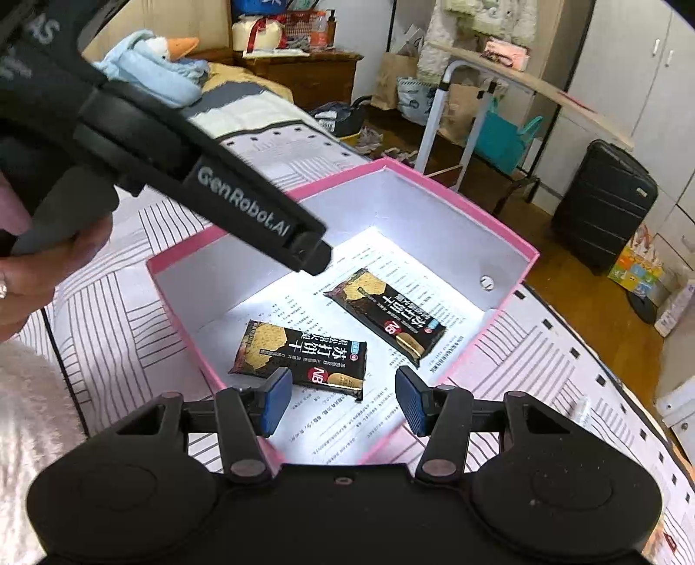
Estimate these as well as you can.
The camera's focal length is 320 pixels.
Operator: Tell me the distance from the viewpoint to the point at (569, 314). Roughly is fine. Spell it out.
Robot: Thirty-nine inches
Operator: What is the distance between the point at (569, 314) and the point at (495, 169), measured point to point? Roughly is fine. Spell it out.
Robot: Twenty-seven inches
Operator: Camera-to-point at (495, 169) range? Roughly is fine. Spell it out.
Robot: Forty-eight inches
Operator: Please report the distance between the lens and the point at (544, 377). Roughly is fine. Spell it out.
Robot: Twelve inches
